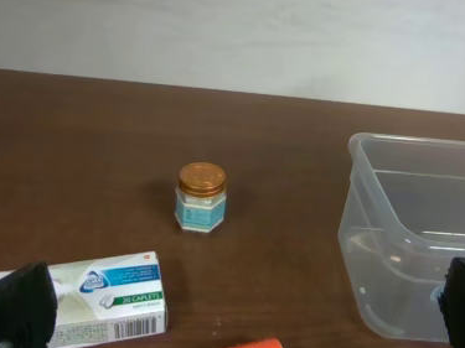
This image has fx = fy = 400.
lateral offset of the jar near (200, 190) from the gripper fingers?
(1) right: 0.04 metres (2) left: 0.04 metres

(2)

What is the up/down distance the TCP must travel in the tool frame to align with the box near (109, 287)?
(1) up: 0.13 metres (2) down: 0.13 metres

(2)

What is the depth value of the jar near (200, 190)?
(1) 0.20 metres (2) 0.33 metres

(2)

Tell me whether the box near (109, 287) sits left of the fingers.
(1) Yes (2) No

(1)

Robot self-check: advance 0.2 metres in gripper direction; still short of the box near (109, 287)?
(1) Yes (2) No

(2)

